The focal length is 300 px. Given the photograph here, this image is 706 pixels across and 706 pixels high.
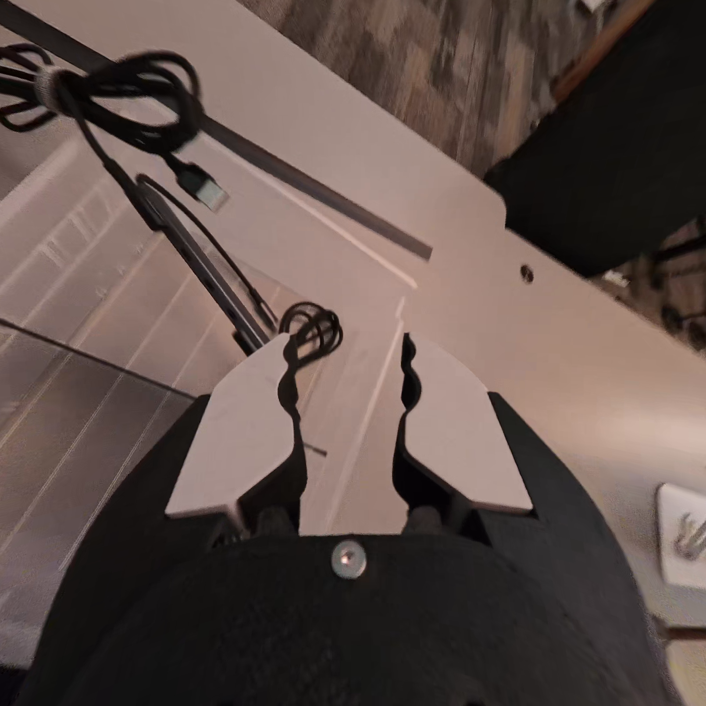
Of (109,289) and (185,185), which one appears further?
(109,289)

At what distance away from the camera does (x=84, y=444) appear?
21.0 cm

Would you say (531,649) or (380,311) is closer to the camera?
(531,649)

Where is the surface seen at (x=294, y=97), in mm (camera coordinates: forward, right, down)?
(333, -66, -287)

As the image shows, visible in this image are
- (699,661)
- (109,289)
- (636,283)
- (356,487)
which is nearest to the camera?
(109,289)

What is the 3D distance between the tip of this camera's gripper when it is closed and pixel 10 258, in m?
0.190

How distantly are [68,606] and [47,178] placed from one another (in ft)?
0.680

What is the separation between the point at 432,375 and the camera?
99 mm

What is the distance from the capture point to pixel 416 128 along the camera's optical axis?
1.456 meters

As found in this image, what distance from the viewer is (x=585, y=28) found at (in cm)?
255.3

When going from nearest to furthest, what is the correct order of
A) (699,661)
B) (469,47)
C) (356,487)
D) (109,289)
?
(109,289)
(356,487)
(699,661)
(469,47)

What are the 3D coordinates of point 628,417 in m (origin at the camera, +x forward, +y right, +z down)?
(0.565, 0.526, 0.124)

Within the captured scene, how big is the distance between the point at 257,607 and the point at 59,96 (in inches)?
9.79

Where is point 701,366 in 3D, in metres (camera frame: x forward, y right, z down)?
(0.745, 0.875, 0.033)

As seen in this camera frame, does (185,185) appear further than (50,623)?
Yes

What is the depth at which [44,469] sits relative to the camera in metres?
0.199

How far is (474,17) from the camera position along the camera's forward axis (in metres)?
1.849

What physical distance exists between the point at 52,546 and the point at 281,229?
28.7 centimetres

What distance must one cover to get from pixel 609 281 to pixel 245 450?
2.676m

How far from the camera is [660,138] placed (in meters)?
0.492

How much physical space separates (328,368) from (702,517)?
0.868 meters

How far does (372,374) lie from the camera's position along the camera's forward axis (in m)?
0.225

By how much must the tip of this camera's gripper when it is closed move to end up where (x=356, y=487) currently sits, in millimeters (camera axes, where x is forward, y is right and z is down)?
(147, 5, 140)

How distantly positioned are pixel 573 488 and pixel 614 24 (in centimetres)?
303.3

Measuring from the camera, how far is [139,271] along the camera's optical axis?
0.242 m

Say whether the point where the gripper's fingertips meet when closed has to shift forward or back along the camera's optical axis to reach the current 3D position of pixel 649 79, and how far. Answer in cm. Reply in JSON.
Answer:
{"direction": "forward", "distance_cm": 28.5}

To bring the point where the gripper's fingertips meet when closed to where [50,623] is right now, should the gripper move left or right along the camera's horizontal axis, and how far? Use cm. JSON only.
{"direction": "left", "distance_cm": 4.6}
